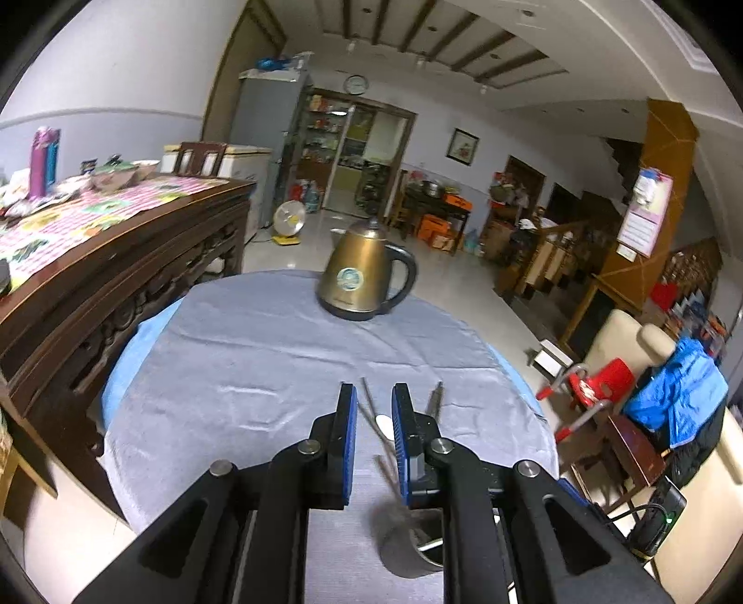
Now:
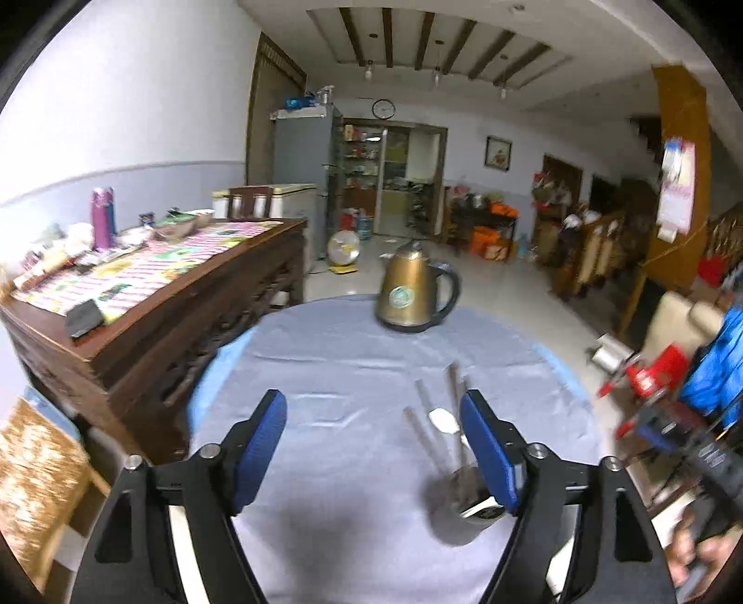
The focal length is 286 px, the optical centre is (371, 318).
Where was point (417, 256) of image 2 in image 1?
[373, 235]
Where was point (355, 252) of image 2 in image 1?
[300, 224]
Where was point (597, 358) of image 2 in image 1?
[538, 361]
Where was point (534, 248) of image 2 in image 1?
[482, 244]
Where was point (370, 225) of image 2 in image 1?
[319, 199]
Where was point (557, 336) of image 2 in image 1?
[498, 333]
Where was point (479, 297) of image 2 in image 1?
[423, 286]
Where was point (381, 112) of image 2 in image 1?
[353, 87]
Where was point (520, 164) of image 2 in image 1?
[483, 161]
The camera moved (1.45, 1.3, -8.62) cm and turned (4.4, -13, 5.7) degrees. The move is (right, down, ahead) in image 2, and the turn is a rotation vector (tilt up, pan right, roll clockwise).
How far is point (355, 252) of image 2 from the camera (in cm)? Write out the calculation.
Same point in image 1: (300, 224)
Lens distortion: small
Without the rotation = (300, 224) rotated by (-4.4, 13, -5.7) degrees = (360, 254)
Parallax in x = 360 - 355 = 5 px, too small to triangulate
Depth by eye ≈ 289.1 cm
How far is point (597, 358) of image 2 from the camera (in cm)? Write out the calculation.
Same point in image 1: (538, 361)
Lens distortion: too large to triangulate
Depth by eye ≈ 164.5 cm
